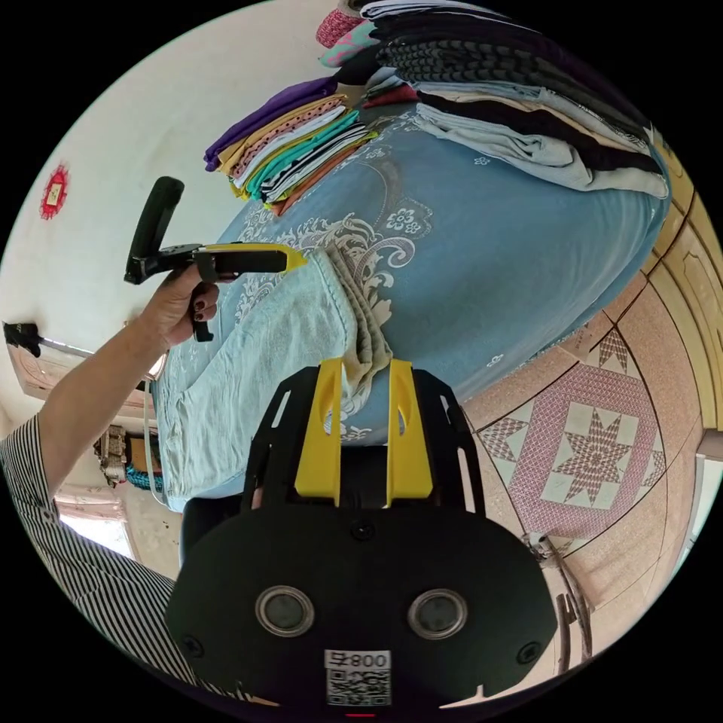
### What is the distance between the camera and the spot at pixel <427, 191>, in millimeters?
Around 242 mm

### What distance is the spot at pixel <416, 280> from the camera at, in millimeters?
Around 230 mm

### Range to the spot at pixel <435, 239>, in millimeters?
Around 225 mm

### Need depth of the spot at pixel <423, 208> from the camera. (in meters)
Around 0.241 m

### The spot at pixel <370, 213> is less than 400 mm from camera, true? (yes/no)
Yes

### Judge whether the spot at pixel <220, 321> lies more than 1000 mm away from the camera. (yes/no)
No

